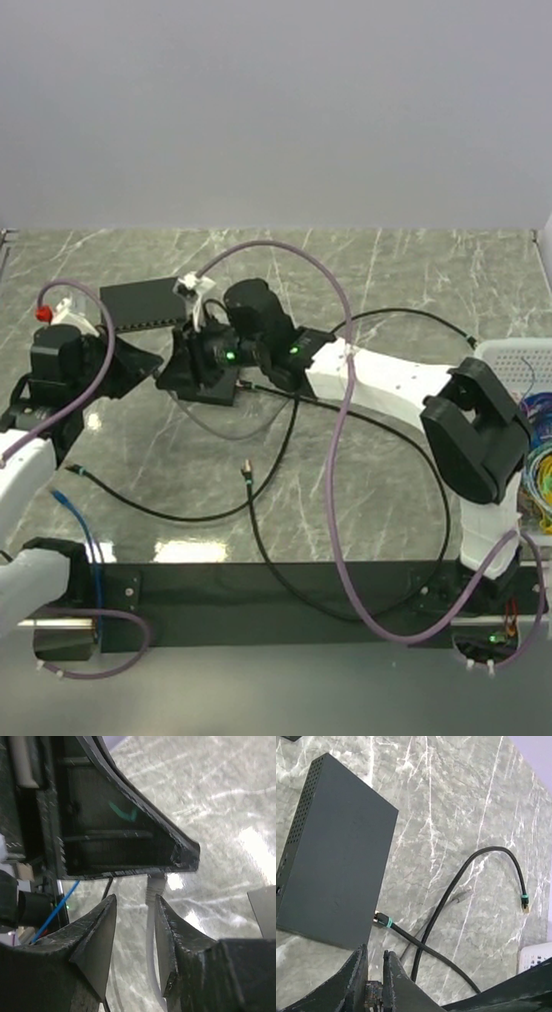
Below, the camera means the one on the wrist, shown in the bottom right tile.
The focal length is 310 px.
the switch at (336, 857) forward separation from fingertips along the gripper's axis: 14.1 centimeters
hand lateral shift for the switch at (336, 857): left by 4.5 centimeters
